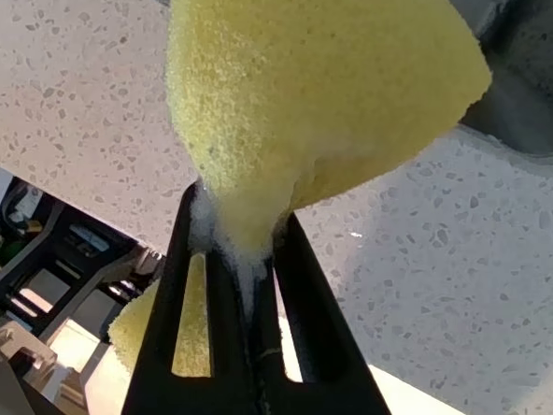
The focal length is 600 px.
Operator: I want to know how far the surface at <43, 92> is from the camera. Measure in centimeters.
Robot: 25.1 cm.
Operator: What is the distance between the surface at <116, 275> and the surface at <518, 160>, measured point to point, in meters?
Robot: Around 0.857 m.
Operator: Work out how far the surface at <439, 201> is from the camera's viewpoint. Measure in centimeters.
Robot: 23.8 cm or so.
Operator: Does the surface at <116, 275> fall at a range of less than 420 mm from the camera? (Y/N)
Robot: N.
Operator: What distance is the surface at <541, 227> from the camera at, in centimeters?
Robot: Roughly 23.6 cm.
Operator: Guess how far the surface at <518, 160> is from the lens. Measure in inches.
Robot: 9.1 in or so.
